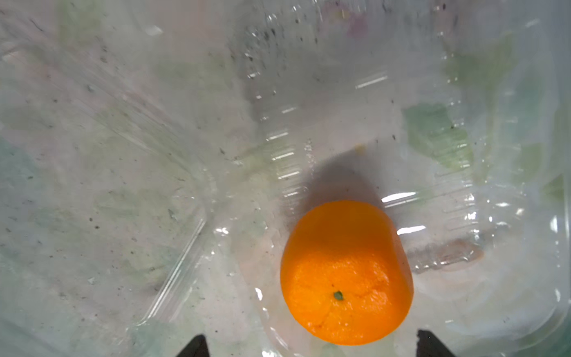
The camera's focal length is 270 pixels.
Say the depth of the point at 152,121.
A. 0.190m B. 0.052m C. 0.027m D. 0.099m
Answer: A
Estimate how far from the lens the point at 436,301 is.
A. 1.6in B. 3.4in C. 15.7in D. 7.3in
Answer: D
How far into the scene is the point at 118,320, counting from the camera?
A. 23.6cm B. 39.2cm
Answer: A
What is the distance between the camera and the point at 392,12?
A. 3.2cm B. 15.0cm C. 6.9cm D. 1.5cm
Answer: B
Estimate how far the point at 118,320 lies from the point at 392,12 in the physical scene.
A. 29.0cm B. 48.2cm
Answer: A
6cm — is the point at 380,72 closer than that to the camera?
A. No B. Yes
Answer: A
